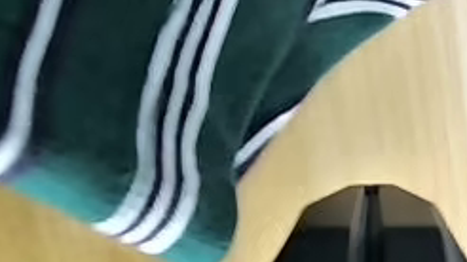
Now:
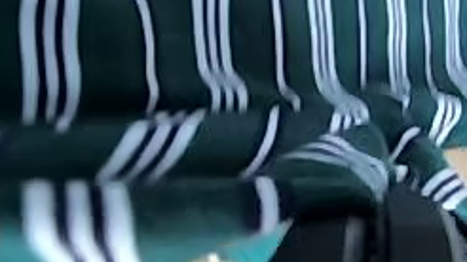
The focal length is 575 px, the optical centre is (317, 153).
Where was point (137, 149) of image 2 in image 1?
moved
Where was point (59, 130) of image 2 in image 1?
moved
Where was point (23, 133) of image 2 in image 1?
moved
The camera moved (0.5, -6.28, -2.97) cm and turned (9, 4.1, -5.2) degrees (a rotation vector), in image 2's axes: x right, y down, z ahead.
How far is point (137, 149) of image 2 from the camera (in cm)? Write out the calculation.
In image 1: it moved, so can't triangulate
Depth ≈ 12.0 cm
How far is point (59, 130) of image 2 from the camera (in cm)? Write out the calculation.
In image 1: it moved, so can't triangulate
Depth ≈ 11.5 cm
